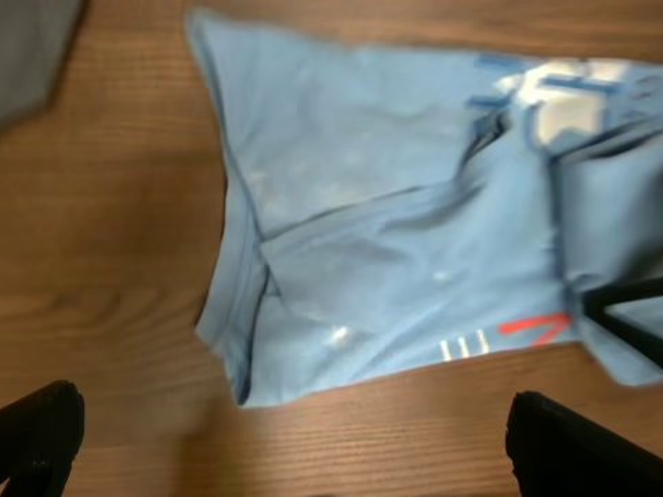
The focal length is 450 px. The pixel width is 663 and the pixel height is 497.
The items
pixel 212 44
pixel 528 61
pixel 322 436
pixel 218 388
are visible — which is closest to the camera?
pixel 212 44

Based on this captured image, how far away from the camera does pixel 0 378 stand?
0.965 ft

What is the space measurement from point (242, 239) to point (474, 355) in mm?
191

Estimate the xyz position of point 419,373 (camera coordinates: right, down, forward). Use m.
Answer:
(0.065, 0.094, 0.344)

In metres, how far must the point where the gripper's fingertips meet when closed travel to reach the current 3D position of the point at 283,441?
0.272

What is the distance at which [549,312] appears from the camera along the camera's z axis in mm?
338

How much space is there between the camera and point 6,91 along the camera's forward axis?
0.215 m

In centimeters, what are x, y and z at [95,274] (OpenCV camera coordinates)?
(-15.7, 1.7, 28.7)

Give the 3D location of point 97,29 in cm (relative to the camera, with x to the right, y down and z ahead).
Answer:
(-13.8, -12.9, 25.3)

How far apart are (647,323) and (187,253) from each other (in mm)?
301

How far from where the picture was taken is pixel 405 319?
31.8 centimetres

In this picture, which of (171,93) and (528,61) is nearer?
(171,93)

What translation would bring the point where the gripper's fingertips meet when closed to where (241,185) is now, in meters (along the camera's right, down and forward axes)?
(-0.051, -0.075, 0.193)

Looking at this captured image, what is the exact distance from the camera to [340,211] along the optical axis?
0.300 metres

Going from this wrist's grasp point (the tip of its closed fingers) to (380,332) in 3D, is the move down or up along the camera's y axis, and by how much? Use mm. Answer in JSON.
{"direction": "down", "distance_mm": 25}

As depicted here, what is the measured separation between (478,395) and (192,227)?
0.822ft

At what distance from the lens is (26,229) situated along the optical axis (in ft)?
0.897

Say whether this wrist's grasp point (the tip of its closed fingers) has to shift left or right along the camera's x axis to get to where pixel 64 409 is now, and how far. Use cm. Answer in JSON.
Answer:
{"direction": "left", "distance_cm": 4.6}

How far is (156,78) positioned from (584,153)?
0.285 meters

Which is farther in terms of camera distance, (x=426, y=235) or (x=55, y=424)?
(x=426, y=235)

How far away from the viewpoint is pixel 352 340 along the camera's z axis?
321 mm

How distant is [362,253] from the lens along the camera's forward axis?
296 mm

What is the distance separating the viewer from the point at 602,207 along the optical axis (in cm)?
32.6

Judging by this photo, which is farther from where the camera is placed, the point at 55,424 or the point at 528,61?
the point at 528,61

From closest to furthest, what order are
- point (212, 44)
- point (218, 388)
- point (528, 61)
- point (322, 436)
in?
1. point (212, 44)
2. point (528, 61)
3. point (218, 388)
4. point (322, 436)

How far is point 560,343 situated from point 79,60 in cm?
38.7

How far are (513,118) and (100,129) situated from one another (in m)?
0.265
